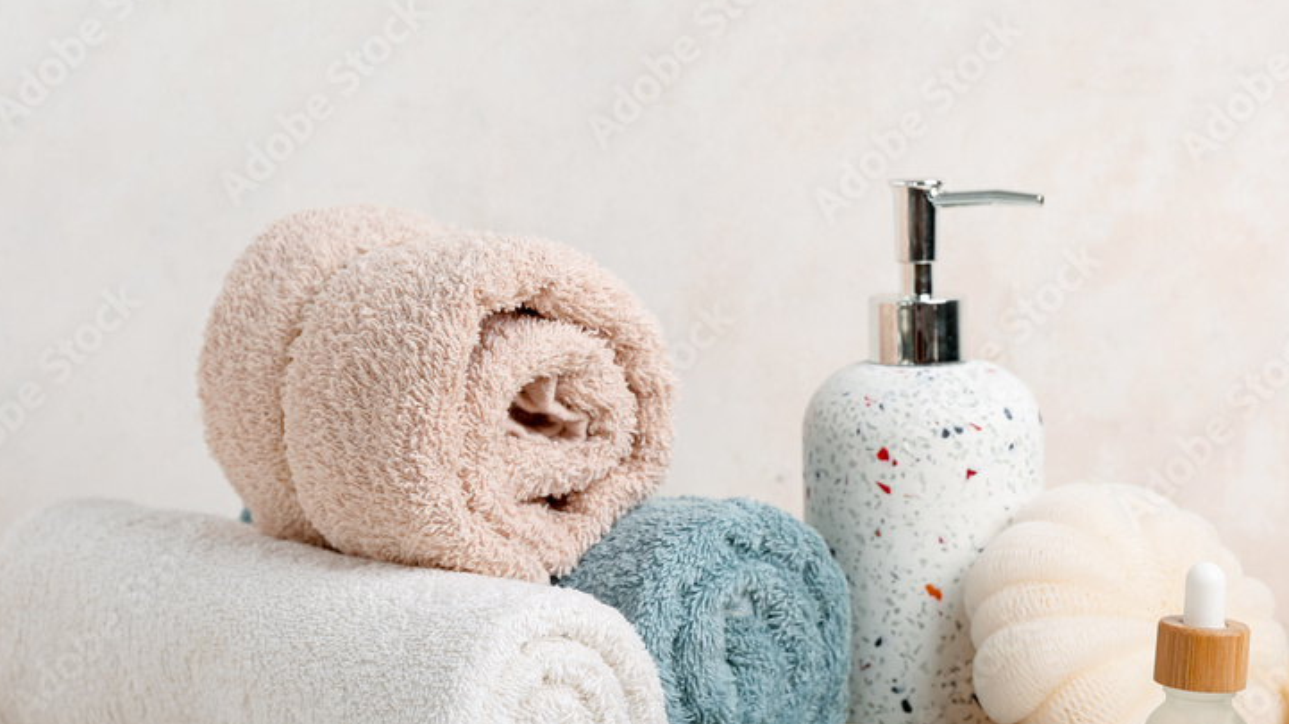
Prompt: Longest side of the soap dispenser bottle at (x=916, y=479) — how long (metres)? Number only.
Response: 0.195

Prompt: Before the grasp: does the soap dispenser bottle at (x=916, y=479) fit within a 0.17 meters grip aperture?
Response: Yes

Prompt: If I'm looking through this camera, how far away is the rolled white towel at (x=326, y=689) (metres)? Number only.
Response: 0.769

